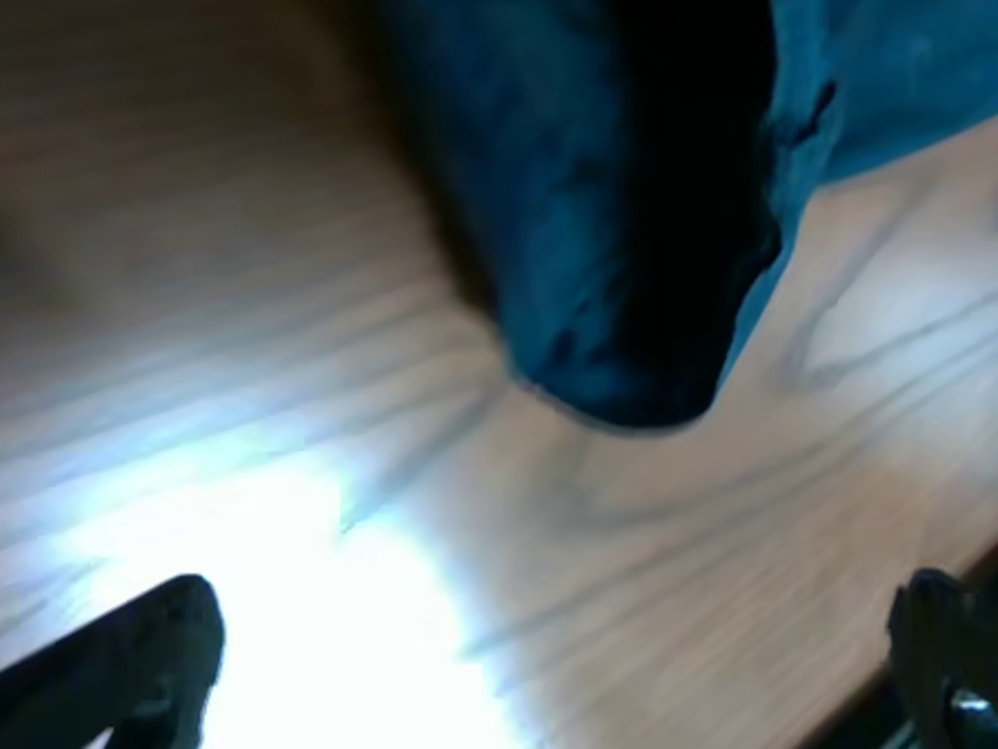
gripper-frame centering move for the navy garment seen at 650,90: Right by 2.3 centimeters / up by 5.3 centimeters.
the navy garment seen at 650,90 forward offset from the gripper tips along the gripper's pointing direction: 12.1 centimeters.
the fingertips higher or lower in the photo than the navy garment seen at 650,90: Lower.
